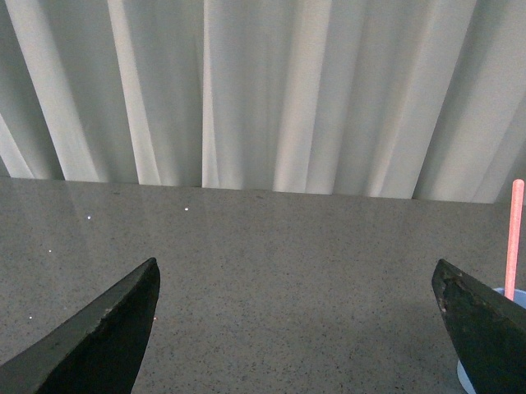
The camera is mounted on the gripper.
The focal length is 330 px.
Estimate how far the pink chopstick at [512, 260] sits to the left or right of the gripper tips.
21.7 cm right.
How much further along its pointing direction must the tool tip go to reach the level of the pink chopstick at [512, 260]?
About 15.0 cm.
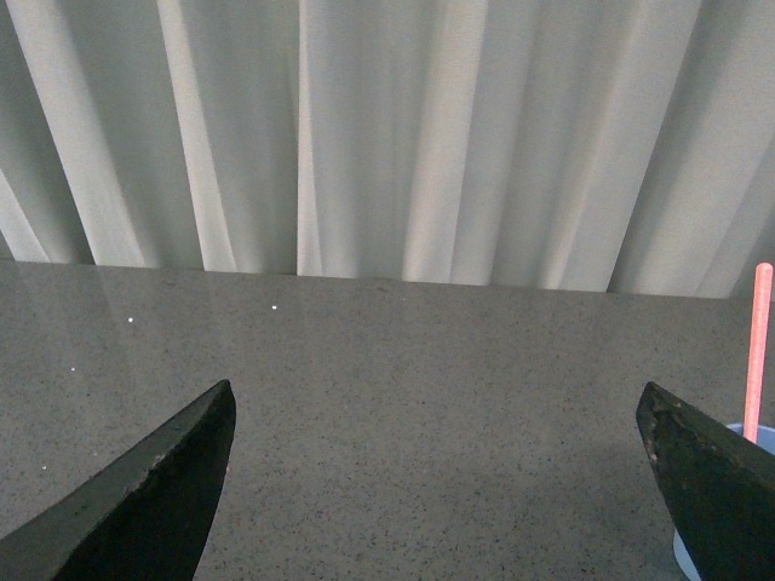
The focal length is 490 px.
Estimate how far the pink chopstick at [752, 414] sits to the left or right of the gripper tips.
22.1 cm right.
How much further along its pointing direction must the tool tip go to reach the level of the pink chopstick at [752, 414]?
About 14.6 cm.
